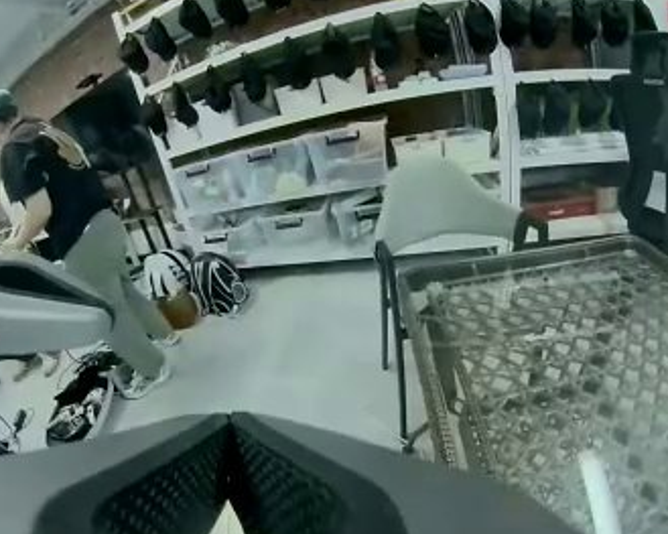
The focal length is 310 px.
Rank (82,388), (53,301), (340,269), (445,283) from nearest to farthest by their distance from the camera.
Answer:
(53,301) → (445,283) → (82,388) → (340,269)

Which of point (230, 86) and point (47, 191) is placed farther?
point (230, 86)

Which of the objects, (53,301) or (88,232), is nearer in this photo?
(53,301)

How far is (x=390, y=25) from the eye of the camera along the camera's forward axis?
1.189 m

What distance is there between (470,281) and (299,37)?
4.472 ft

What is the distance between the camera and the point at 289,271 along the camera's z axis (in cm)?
208.1

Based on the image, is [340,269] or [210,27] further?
[340,269]

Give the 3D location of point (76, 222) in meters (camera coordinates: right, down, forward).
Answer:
(-0.849, -0.155, 0.775)

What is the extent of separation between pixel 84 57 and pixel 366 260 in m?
2.920

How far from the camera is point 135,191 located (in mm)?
2154

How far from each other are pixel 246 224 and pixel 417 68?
1272mm

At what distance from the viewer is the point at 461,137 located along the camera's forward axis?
1480 mm

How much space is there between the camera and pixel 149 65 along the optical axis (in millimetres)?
1370

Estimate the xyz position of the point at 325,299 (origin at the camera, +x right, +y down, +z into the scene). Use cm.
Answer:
(-4.2, 18.1, 173.7)

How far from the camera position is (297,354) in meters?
1.377

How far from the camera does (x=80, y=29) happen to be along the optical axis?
5.302 ft

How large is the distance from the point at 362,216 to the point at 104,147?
6.368ft

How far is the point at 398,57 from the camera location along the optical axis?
50.97 inches

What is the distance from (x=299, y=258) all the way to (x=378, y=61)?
45.35 inches

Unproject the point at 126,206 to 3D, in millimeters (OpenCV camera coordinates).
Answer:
(-1672, -519, 2091)

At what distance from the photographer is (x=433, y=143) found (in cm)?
151.0

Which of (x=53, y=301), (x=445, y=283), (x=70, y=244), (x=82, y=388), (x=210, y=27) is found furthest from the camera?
(x=210, y=27)

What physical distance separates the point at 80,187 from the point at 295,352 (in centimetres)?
113.7
